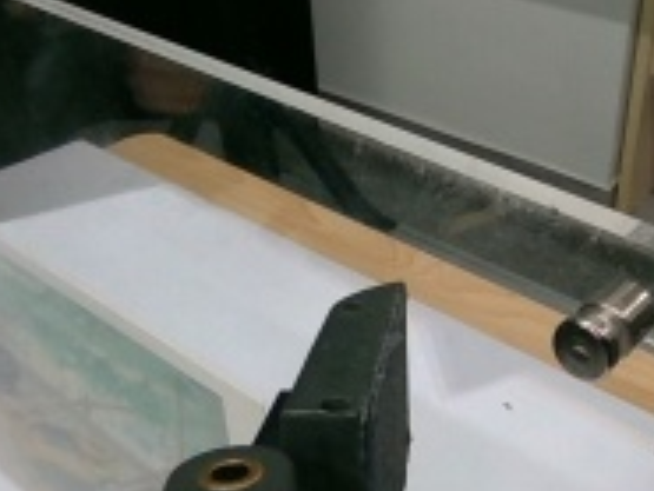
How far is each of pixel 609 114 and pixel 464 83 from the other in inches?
13.01

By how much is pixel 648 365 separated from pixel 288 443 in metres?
0.038

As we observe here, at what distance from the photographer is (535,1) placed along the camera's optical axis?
137.5 centimetres

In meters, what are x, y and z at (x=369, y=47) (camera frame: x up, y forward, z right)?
(0.434, 1.733, 0.100)

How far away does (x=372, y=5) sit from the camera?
1664 mm

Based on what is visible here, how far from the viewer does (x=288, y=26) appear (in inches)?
54.63

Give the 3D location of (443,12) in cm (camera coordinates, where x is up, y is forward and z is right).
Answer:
(46.2, 154.0, 23.5)

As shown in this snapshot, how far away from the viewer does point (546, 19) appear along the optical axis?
137.7 cm

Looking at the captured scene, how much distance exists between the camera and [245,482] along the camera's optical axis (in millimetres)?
65

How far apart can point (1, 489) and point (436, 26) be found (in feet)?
4.486

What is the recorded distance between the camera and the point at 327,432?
0.224 feet

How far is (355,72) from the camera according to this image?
5.915 ft

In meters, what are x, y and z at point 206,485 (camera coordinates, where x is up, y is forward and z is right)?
(-0.020, 0.066, -0.010)

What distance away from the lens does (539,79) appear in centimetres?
145.1

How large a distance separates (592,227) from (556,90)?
145.3cm

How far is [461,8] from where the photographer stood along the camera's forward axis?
150.4cm
